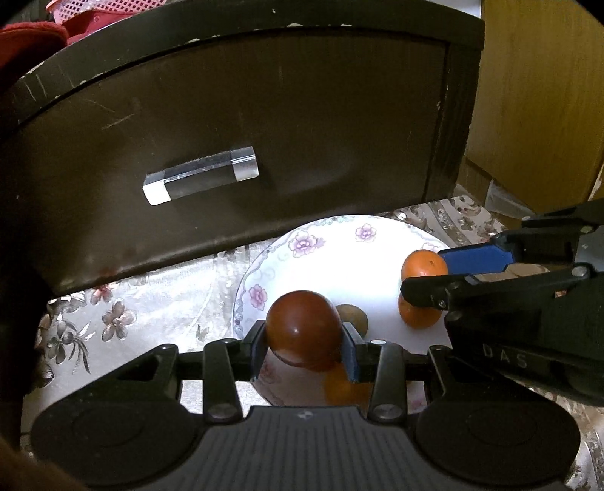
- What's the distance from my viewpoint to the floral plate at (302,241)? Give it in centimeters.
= 23.6
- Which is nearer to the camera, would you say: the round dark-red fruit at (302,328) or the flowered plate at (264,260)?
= round dark-red fruit
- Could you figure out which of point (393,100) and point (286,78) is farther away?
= point (393,100)
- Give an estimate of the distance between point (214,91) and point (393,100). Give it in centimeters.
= 14.4
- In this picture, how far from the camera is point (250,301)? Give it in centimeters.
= 19.9
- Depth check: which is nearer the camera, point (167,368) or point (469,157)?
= point (167,368)
